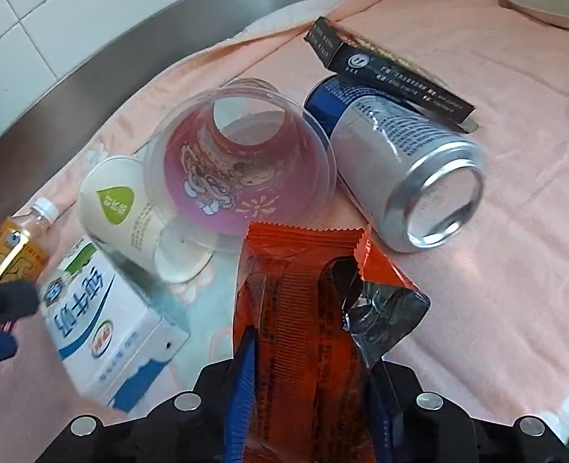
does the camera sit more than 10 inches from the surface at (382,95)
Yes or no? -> No.
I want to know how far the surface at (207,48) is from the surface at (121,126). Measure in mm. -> Roughly 142 millimeters.
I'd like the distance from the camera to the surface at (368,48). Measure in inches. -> Roughly 6.3 inches.
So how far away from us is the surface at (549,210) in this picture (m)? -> Roughly 0.159 meters.
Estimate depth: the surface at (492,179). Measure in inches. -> Roughly 7.3 inches.
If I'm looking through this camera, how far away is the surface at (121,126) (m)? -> Roughly 0.378 meters.
